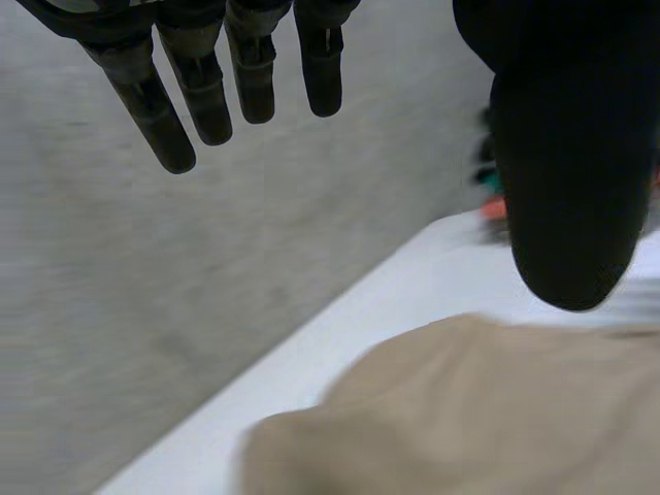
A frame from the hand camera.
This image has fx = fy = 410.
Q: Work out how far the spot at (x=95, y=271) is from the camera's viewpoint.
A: About 20.8 in.
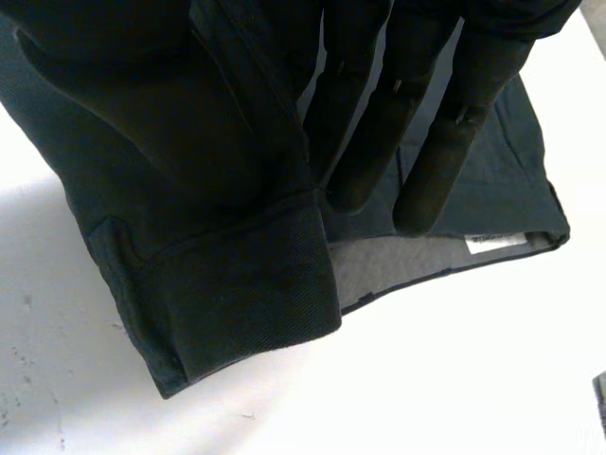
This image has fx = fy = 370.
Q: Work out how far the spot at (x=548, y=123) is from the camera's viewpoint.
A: About 15.2 in.
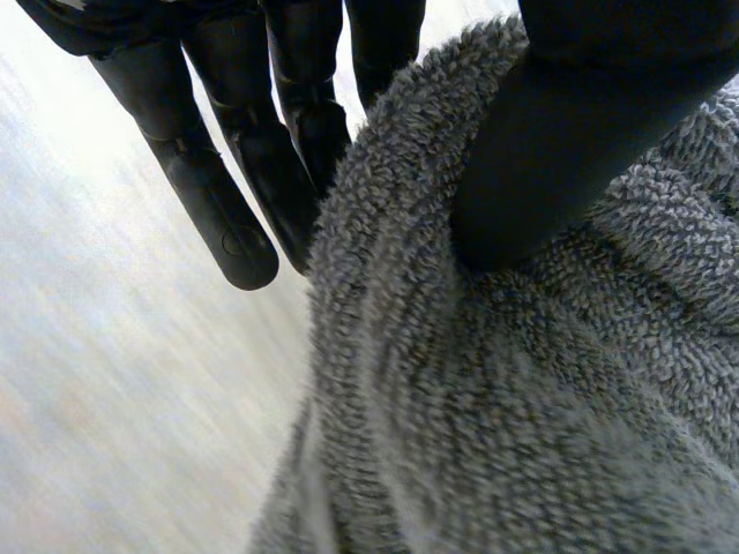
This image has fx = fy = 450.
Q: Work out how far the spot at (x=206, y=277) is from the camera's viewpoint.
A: About 23.6 in.
